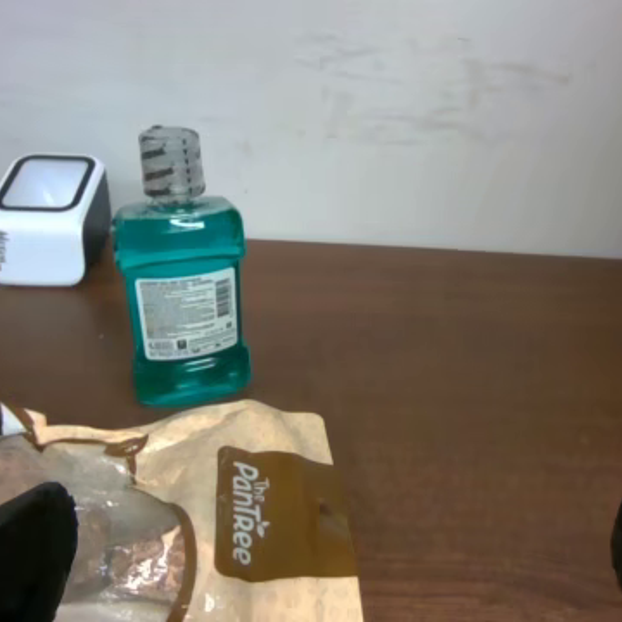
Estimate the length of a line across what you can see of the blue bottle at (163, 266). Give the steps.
True size ≈ 6.9 cm
Opposite edges: (119, 268), (240, 263)
Apparent size = sqrt((240 - 119)^2 + (268 - 263)^2) = 121 px
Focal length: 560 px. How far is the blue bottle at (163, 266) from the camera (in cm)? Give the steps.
Distance from the camera = focal length * true size / apparent size = 560 * 6.9 / 121 = 31.9 cm
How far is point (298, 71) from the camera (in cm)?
55.0
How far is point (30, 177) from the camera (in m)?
0.52
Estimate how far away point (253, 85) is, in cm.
55.6
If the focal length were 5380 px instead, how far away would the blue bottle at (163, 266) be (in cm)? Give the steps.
Distance from the camera = focal length * true size / apparent size = 5380 * 6.9 / 121 = 306.8 cm
